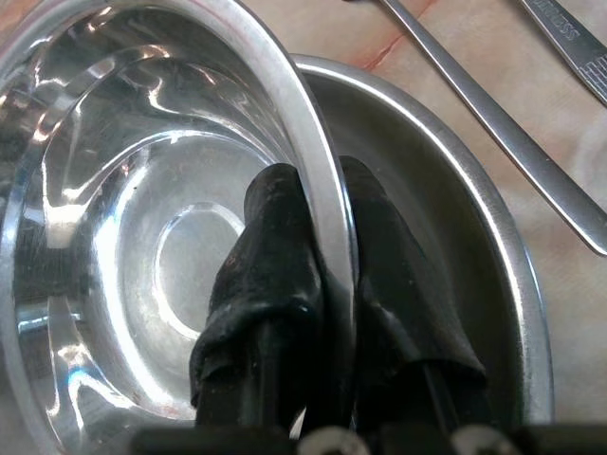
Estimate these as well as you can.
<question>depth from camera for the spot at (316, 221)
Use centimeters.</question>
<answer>About 5.9cm</answer>
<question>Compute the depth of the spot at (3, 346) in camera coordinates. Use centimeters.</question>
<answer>About 13.0cm</answer>
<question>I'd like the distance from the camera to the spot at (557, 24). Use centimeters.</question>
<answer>About 11.8cm</answer>
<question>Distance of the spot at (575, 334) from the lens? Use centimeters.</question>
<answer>About 9.9cm</answer>
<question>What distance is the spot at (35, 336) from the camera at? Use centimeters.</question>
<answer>About 13.4cm</answer>
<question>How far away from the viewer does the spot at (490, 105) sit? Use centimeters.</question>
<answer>About 12.0cm</answer>
